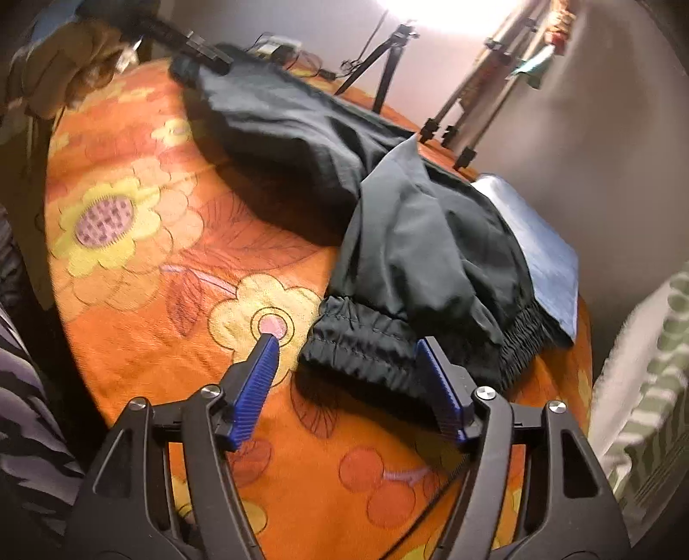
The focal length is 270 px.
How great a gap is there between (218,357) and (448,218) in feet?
0.799

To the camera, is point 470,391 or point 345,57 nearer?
point 470,391

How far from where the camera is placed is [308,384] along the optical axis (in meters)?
0.149

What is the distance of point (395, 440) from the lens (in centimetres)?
14.7

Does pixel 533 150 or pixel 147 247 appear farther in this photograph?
pixel 533 150

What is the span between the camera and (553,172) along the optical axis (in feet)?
1.248

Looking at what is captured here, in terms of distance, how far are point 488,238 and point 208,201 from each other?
274 millimetres

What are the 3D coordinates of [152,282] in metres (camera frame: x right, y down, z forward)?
(-0.127, 0.007, 0.141)

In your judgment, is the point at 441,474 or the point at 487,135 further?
the point at 487,135

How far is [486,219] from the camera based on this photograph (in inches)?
10.49

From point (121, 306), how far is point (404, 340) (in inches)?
7.21

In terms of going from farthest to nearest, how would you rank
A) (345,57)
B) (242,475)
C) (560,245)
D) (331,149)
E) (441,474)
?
(345,57), (560,245), (331,149), (441,474), (242,475)

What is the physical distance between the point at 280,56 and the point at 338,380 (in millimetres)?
723

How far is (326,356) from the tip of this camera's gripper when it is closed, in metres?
0.024

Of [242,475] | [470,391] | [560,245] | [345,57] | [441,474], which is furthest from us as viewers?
[345,57]

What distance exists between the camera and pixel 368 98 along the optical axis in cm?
51.2

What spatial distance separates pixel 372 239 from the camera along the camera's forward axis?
0.620 ft

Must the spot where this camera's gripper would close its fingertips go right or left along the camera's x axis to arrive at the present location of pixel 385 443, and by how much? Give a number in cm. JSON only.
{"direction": "right", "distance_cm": 2.6}

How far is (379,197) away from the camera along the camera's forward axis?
21.3cm

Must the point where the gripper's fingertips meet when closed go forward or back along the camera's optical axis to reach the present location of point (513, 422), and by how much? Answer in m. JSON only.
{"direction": "back", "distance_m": 0.075}

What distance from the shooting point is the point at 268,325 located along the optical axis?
16.1 centimetres

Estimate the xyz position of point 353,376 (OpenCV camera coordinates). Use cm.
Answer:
(0.5, 6.2, 14.7)

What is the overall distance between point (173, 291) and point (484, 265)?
0.273 m

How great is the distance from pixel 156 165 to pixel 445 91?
549 millimetres

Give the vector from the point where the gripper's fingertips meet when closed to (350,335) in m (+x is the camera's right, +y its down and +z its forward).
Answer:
(0.002, 0.001, 0.024)

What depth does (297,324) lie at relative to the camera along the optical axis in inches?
6.63

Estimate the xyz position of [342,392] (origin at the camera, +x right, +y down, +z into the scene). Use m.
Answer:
(-0.001, 0.076, 0.154)
